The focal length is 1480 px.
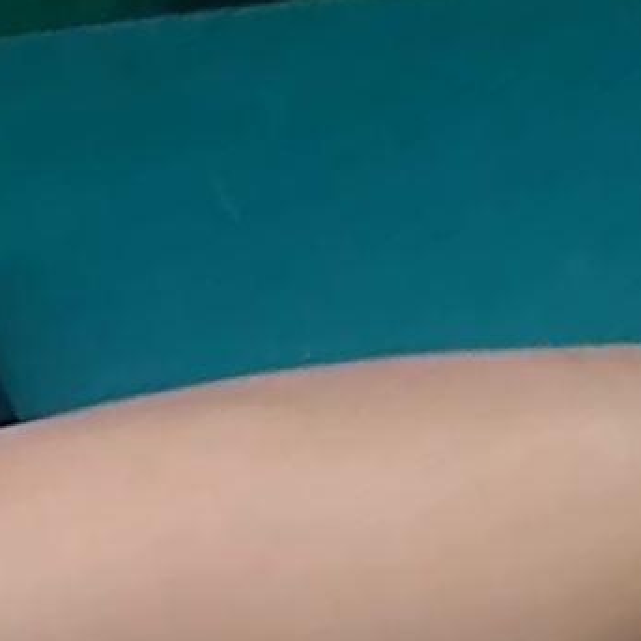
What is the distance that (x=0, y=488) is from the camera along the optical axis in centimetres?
23.1

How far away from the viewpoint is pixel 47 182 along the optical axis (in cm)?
57.6

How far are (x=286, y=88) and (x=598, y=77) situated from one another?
0.122 m

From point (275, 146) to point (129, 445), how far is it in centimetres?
34.2

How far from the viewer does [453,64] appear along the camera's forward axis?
1.844 feet

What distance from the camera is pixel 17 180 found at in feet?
1.896

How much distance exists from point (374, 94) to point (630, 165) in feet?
0.356

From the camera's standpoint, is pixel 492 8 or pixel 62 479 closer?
pixel 62 479

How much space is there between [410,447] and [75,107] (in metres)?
0.370

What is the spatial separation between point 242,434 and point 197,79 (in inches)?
13.71

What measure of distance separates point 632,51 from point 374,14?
0.103 meters

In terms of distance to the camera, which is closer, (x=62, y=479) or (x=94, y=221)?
(x=62, y=479)

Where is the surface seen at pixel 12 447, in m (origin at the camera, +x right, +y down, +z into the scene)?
(-0.047, 0.019, 0.238)

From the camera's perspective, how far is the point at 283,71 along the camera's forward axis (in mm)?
562

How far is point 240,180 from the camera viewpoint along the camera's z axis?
57.3cm

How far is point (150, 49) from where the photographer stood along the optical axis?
57.7cm

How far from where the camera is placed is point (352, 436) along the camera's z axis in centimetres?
24.2

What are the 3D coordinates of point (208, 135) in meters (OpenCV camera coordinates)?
(-0.043, -0.071, 0.570)

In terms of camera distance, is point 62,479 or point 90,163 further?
point 90,163

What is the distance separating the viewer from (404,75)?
56.1cm

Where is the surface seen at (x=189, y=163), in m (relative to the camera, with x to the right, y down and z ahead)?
(-0.050, -0.060, 0.572)
